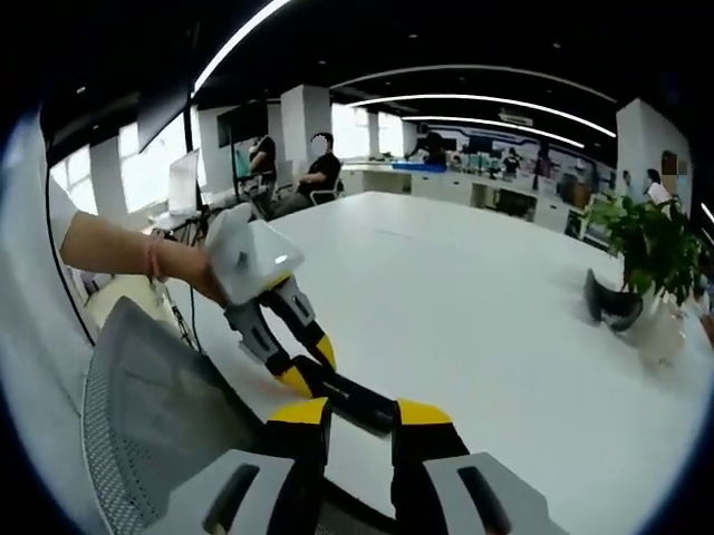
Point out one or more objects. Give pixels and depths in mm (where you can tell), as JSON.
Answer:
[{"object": "remote control", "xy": [357, 399], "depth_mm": 228}, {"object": "potted plant", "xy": [647, 250]}]

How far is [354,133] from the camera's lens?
422.5 centimetres

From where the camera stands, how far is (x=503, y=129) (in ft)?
11.710

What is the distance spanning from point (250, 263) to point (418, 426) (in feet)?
0.509

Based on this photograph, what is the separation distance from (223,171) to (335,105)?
98.33 inches

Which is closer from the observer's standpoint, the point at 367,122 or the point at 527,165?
the point at 527,165

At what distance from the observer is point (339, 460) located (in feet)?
0.588

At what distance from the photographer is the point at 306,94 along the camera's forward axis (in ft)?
8.893

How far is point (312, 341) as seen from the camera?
10.07 inches

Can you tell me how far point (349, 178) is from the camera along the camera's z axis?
2959 mm

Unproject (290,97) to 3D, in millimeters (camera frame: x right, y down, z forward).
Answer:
(-1121, -3087, 2817)

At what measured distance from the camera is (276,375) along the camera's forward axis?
0.218 m

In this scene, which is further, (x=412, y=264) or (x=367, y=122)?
(x=367, y=122)

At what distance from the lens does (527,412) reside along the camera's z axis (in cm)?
19.4

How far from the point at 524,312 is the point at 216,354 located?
1.693 ft

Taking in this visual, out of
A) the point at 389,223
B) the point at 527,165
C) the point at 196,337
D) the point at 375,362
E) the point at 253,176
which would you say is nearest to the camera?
the point at 375,362

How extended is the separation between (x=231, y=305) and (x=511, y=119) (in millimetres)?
5674

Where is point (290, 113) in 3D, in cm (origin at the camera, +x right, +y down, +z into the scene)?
(-112.6, -284.3, 298.6)
